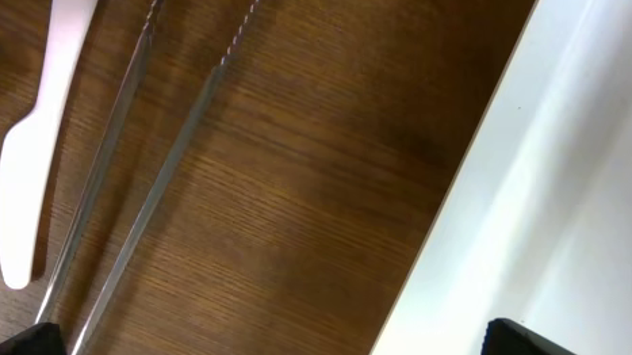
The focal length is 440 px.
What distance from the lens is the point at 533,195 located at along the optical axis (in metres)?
0.213

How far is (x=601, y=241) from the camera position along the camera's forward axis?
0.200 m

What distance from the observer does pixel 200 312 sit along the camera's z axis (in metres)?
0.200

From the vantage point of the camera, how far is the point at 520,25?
0.685 ft

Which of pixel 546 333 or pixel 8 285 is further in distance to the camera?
pixel 546 333

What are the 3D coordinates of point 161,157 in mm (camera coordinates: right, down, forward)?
(-70, -9, 194)

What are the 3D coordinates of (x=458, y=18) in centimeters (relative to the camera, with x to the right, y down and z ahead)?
(6.3, -7.2, 20.5)

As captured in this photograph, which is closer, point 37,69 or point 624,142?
point 37,69

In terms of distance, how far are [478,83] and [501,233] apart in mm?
70

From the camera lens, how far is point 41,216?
18.9 cm

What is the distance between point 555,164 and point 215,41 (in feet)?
0.543

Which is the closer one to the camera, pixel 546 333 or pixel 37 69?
pixel 37 69

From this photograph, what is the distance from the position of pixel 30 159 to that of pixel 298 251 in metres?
0.128

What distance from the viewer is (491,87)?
8.22 inches

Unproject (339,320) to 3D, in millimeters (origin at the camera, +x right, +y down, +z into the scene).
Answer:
(10, 67, 207)

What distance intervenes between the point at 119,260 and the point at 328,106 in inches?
4.68

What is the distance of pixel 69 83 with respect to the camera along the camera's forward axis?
0.613ft

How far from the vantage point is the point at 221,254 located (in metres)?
0.199

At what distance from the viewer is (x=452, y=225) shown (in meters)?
0.157

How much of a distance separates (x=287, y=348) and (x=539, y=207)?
13.5cm

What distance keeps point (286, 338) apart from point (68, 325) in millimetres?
102
